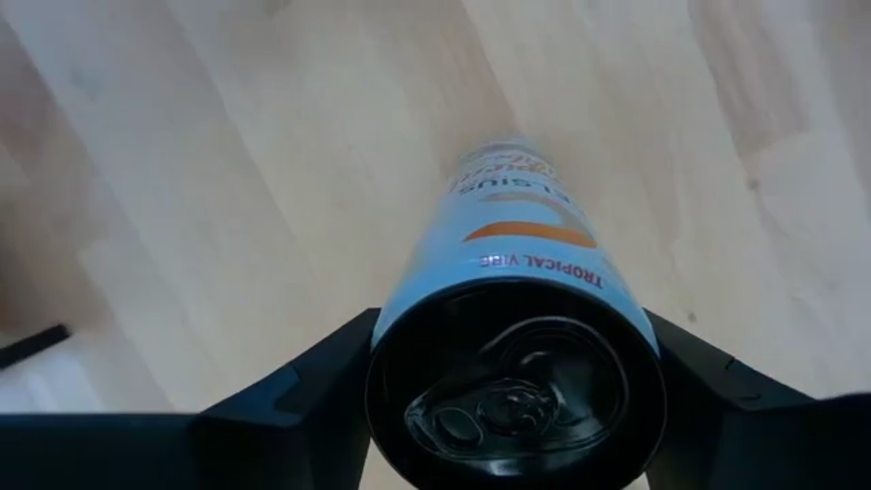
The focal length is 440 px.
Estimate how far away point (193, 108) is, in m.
0.25
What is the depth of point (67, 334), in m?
0.29
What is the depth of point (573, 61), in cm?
21.9
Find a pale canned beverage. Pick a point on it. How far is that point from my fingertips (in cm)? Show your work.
Where the fingertips would meet: at (480, 326), depth ≈ 11.0 cm
Pale canned beverage: at (515, 388), depth ≈ 7.5 cm
Forward = object depth - fingertip depth = 7.5 - 11.0 = -3.5 cm
Right of the fingertips ≈ 0.3 cm
Down from the fingertips ≈ 0.4 cm
Distance = √(forward² + right² + down²) = √((-3.5)² + 0.3² + 0.4²) = 3.5 cm
